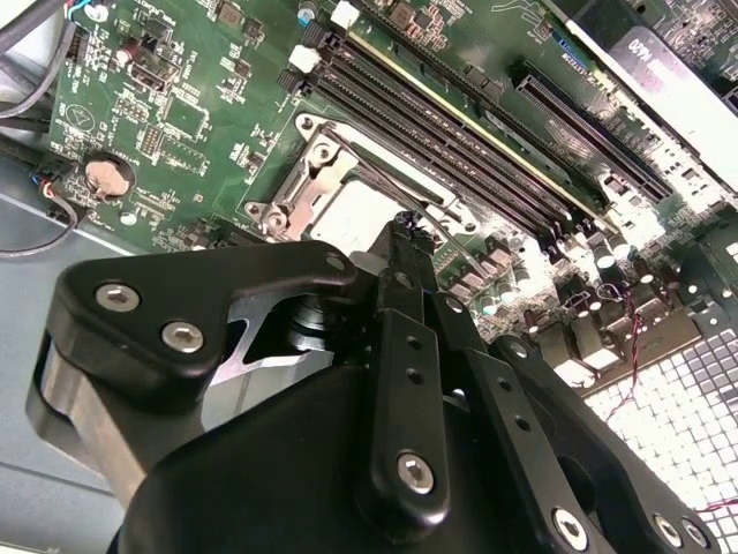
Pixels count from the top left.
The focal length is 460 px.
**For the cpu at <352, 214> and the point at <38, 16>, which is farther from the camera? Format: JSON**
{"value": "cpu at <352, 214>"}

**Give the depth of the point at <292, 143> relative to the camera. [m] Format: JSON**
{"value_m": 0.205}

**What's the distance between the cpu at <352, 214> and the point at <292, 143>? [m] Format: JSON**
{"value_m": 0.042}

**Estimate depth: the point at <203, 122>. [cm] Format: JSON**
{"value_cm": 20.0}

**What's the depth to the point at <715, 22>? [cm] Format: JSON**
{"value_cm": 16.1}

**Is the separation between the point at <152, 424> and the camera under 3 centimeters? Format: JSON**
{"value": false}

